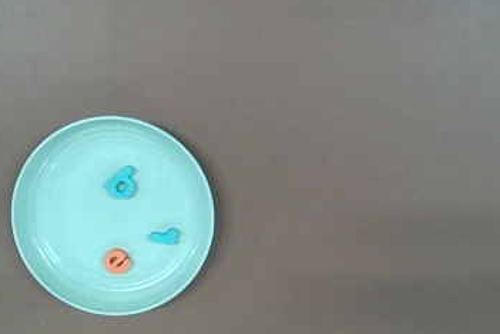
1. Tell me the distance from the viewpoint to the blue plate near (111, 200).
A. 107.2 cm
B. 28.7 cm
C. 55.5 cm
C
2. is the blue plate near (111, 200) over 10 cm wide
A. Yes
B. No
A
